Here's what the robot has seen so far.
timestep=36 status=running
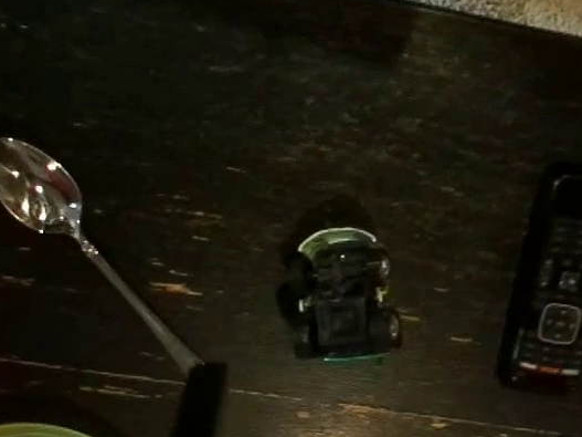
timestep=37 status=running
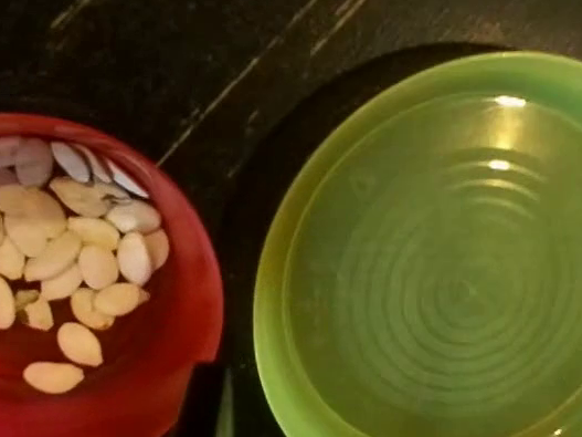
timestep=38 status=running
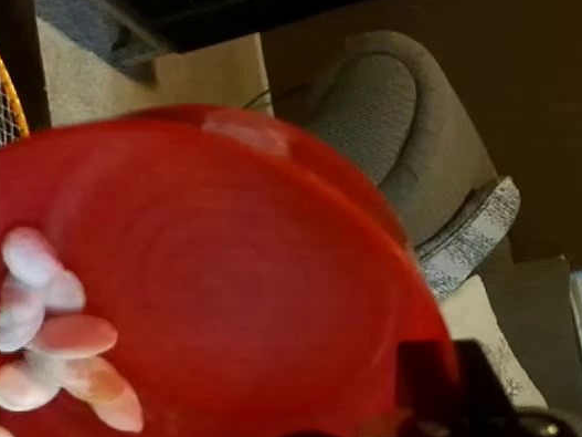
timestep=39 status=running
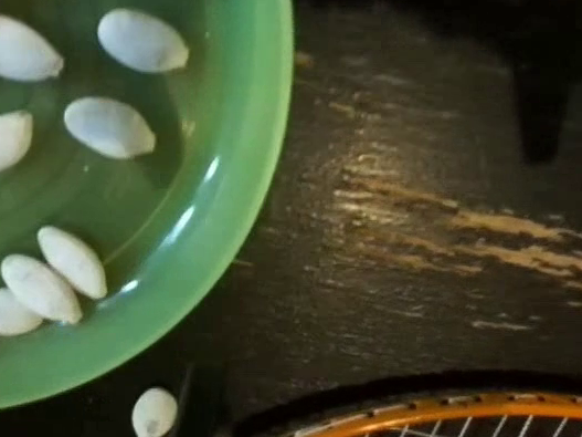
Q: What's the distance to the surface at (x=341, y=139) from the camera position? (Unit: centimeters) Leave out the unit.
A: 20.2
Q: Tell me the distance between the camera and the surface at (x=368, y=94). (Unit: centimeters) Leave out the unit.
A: 19.7
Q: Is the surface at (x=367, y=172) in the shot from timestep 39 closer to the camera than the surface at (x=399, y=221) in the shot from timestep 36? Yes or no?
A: yes
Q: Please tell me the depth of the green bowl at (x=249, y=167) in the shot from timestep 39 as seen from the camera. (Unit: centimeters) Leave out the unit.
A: 19.1
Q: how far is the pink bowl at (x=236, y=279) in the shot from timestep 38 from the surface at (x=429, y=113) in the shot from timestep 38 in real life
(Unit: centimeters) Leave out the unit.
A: 133.6
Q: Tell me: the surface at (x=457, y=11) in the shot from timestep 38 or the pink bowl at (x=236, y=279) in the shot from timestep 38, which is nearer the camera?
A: pink bowl at (x=236, y=279) in the shot from timestep 38
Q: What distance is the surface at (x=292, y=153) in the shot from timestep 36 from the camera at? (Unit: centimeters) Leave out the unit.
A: 51.2
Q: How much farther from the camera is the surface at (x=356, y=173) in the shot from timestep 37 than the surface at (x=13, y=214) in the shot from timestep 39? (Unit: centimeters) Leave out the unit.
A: 9.7
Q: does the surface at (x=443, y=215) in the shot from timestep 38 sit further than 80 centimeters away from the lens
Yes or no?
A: yes
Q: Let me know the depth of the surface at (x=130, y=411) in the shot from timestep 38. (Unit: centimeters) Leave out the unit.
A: 20.5
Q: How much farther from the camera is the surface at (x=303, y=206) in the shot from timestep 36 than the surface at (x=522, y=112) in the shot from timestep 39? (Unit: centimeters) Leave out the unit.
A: 31.6
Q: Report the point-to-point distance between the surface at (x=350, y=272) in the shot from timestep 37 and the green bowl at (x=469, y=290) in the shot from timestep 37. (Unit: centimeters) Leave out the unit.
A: 5.1
